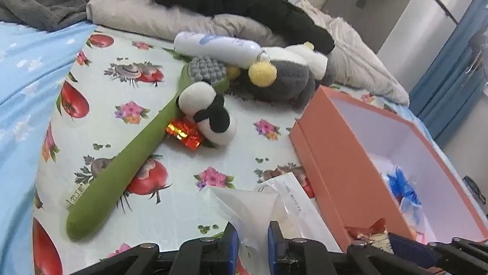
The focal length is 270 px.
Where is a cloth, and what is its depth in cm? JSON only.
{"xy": [182, 169], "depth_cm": 36.6}
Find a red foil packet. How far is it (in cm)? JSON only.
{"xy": [184, 129], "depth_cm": 38.3}
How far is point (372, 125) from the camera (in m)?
0.553
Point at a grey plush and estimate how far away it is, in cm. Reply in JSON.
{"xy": [283, 77], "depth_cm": 50.6}
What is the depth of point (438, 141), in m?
2.163
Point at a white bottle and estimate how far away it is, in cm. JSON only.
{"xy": [218, 44], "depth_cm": 51.7}
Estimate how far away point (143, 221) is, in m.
0.284
